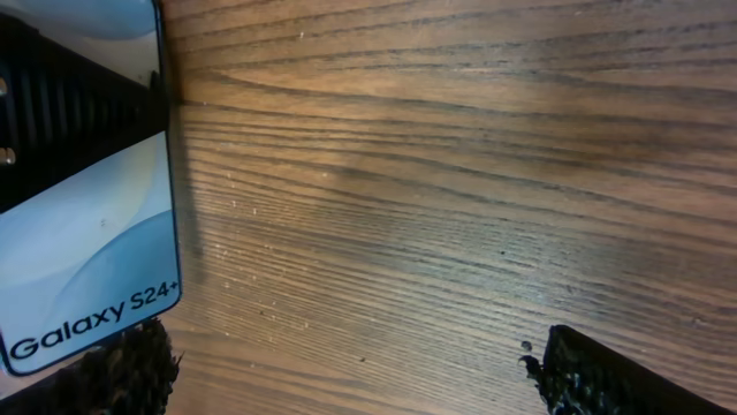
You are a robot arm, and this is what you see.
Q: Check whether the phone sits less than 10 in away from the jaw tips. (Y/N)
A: Y
